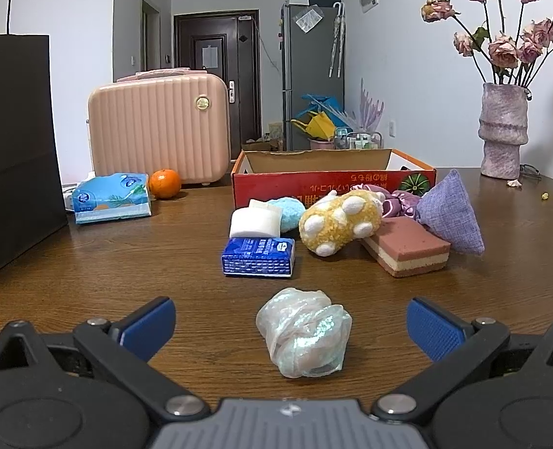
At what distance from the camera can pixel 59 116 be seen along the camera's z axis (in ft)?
8.57

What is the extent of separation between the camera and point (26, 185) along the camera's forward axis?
45.2cm

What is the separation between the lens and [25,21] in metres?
2.27

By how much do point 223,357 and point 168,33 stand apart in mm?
4978

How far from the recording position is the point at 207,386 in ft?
0.79

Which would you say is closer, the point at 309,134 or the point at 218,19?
the point at 309,134

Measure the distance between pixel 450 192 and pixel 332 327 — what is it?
0.22m

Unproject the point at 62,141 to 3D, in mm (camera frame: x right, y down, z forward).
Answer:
(-1846, -695, 2689)

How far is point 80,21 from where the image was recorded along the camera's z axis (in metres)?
2.35

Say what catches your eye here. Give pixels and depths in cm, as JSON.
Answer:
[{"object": "purple sachet", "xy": [452, 211], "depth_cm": 35.8}, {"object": "white roll", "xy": [255, 223], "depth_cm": 42.1}, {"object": "wooden table", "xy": [100, 265], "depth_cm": 42.1}, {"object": "pink sponge", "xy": [407, 249], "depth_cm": 37.1}, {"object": "yellow plush toy", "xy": [339, 220], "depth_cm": 40.4}, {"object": "blue tissue pack", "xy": [258, 258], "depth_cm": 38.1}]

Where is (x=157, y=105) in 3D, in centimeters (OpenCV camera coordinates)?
(-24.7, -24.2, 69.2)

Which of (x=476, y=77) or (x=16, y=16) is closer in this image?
(x=476, y=77)

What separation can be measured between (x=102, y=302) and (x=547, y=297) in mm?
469

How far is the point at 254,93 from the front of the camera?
481.6 cm

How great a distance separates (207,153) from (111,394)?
0.71m

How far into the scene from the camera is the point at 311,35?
2.99 m

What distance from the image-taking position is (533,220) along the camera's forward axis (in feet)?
1.69

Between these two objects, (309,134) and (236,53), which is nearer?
(309,134)
